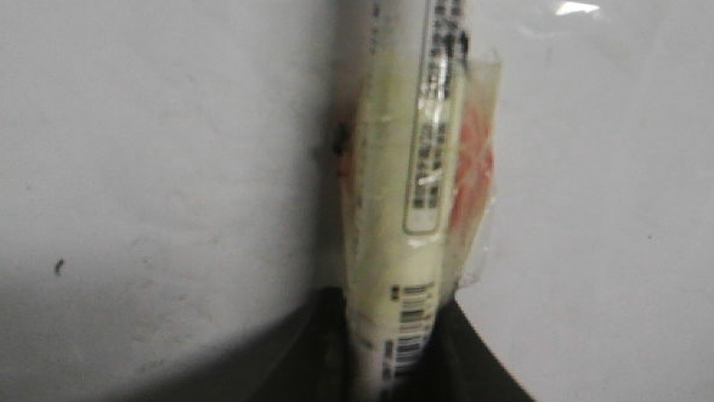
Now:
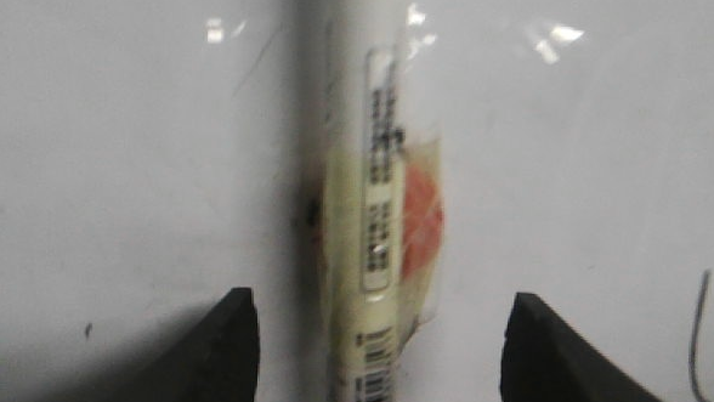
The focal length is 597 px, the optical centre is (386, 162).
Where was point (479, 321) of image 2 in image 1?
[519, 289]
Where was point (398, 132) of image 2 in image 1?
[464, 38]
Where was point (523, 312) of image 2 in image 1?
on the gripper
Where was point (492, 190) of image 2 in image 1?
[551, 135]
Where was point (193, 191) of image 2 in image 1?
[194, 106]
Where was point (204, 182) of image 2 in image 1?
[208, 96]
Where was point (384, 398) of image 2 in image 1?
[417, 371]
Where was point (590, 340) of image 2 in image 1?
[640, 319]
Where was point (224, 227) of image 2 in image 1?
[230, 155]
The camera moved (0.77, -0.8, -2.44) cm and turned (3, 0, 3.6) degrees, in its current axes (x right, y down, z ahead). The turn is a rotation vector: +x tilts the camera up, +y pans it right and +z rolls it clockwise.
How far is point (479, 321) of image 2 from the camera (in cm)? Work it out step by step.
Same point in image 1: (519, 289)
Lens distortion: small
Without the rotation = (519, 289) rotated by (-3, 0, -3.6) degrees = (529, 313)
Disparity in x = 529 - 479 = 50 px
Pixels from centre = 529 - 386 = 143 px
Depth = (focal length · move right - pixels from centre · move ahead) / disparity = (597 · 0.77 - 143 · (-2.44)) / 50 = (459.69 - (-348.92)) / 50 = 808.61 / 50 = 16.2 cm
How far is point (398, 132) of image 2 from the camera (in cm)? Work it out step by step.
Same point in image 1: (464, 38)
Lens distortion: small
Without the rotation = (464, 38) rotated by (-3, 0, -3.6) degrees = (456, 66)
Disparity in y = 66 - 132 = -66 px
Pixels from centre = 66 - 162 = -96 px
Depth = (focal length · move down - pixels from centre · move ahead) / disparity = (597 · (-0.8) - (-96) · (-2.44)) / (-66) = (-477.6 - 234.24) / (-66) = -711.84 / (-66) = 10.8 cm
